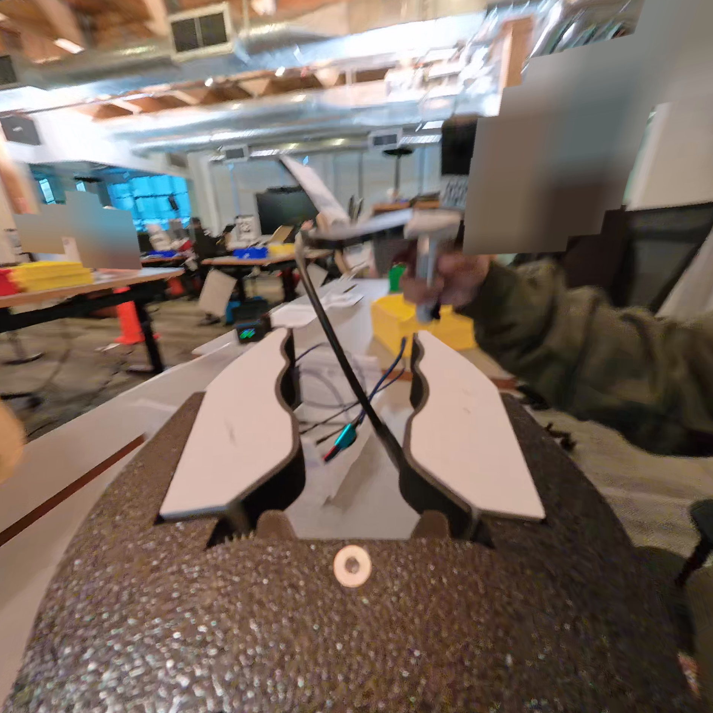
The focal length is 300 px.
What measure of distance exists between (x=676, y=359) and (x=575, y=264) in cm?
70.0

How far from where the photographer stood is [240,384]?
93 mm

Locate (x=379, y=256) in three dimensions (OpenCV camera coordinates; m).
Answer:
(0.020, -0.093, 0.281)

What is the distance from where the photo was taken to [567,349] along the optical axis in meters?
0.318

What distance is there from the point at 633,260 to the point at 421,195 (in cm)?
170.3

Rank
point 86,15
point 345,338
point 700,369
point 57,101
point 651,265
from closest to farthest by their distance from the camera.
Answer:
point 700,369 < point 345,338 < point 651,265 < point 86,15 < point 57,101

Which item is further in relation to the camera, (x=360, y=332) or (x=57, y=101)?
(x=57, y=101)

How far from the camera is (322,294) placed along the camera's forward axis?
1411 millimetres

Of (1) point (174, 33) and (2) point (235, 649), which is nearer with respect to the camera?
(2) point (235, 649)

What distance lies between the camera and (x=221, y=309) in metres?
3.324

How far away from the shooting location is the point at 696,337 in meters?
0.309

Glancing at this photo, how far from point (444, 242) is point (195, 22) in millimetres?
4235

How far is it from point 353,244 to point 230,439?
0.150m

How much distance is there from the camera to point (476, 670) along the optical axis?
0.129 ft

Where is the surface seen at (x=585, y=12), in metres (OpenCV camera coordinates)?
(1.711, -2.598, 2.310)

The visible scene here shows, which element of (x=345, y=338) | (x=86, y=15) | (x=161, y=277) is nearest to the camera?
(x=345, y=338)

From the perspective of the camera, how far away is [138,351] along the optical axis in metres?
2.812

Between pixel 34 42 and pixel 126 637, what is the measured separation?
652.1cm

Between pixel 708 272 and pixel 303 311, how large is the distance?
12.551 ft

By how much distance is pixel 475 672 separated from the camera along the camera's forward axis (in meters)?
0.039

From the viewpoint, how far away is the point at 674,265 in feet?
2.846

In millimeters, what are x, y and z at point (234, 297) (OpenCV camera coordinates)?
(-1487, -727, 3663)

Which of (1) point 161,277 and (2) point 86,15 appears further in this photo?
(2) point 86,15
